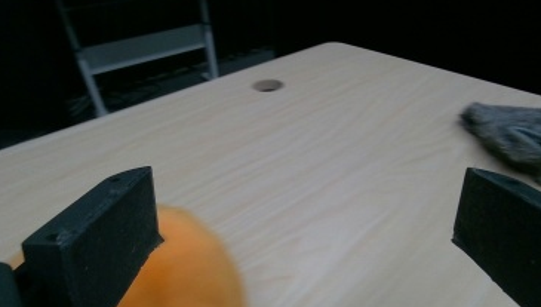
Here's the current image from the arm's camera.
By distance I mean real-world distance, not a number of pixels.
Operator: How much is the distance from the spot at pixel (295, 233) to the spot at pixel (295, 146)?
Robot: 13 centimeters
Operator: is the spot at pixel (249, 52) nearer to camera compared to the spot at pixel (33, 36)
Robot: no
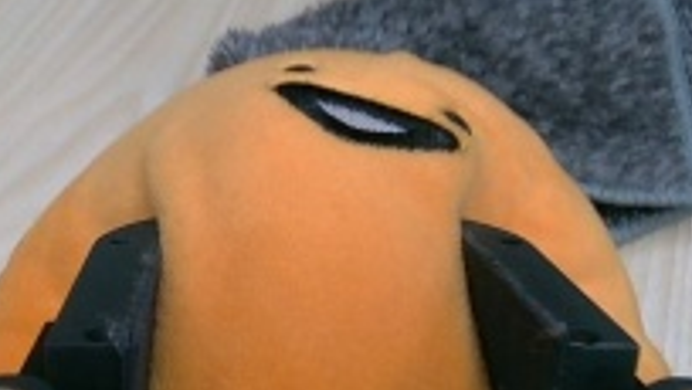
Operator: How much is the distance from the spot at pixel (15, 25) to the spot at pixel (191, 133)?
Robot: 22 centimeters
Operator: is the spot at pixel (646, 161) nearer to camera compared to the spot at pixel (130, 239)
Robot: no
